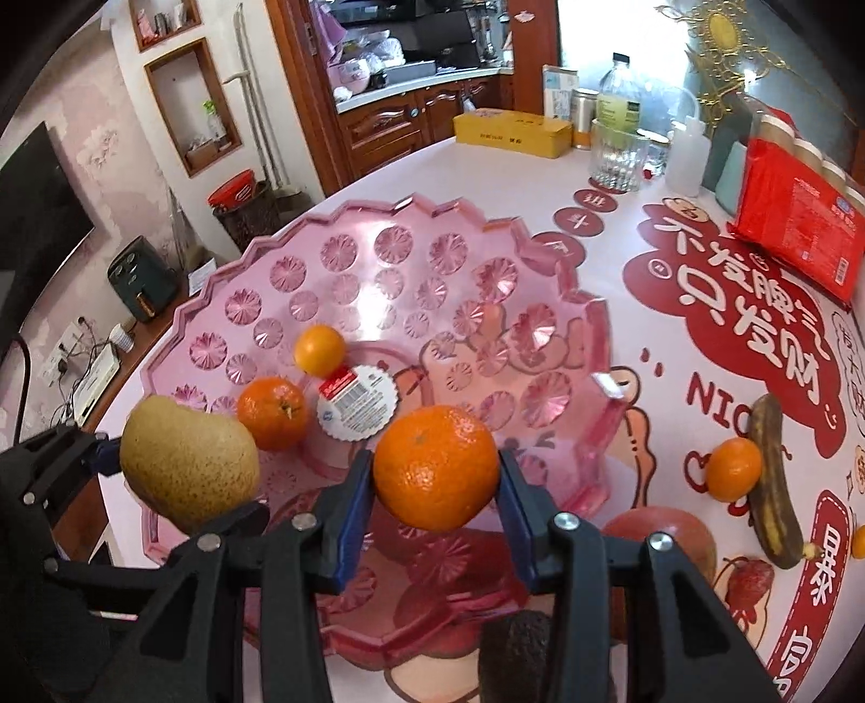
Two claims: the pear is to the left of the orange near (x=437, y=468), or the pear is to the right of the orange near (x=437, y=468), from the camera's view. Which direction appears in the true claim: right or left?
[1] right
[2] left
2
Sweeping a sheet leftward across the whole view, which ends up covered first: the dark avocado or the tangerine near (x=272, y=414)?
[1] the dark avocado
[2] the tangerine
1
If someone meant to list the tangerine near (x=272, y=414) and the orange near (x=437, y=468) from left to right but mistakenly went right to left, which would they name first, the orange near (x=437, y=468) or the tangerine near (x=272, y=414)?
[1] the tangerine
[2] the orange
2
Slicing the image top to bottom at a point between the red apple and the pear, would the red apple be in the right or left half?
[1] left
[2] right
2
Which way should the bowl near (x=217, y=282) be pushed to move it toward the middle of the photo, left or right?
[1] left
[2] right
2
If you counted objects on each side of the photo's vertical midline, which side's count, right or left, would leave out the red apple?
[1] right
[2] left
2
